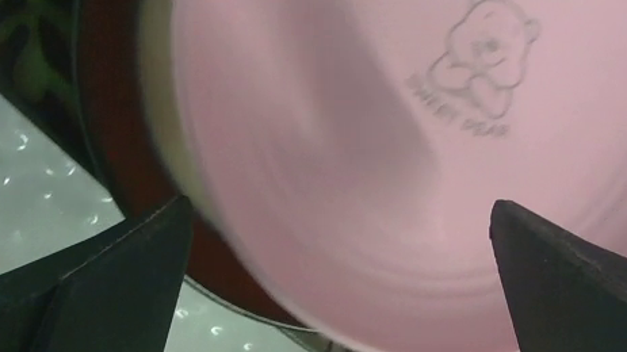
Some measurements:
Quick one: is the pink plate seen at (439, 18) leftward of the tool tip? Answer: no
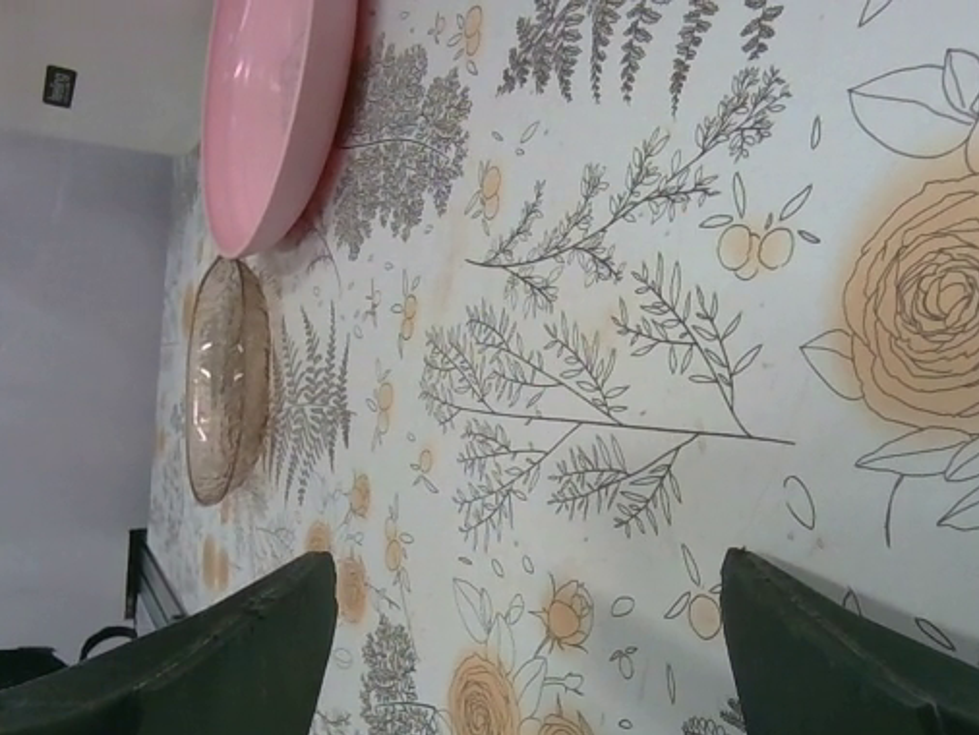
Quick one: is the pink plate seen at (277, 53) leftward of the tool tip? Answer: yes
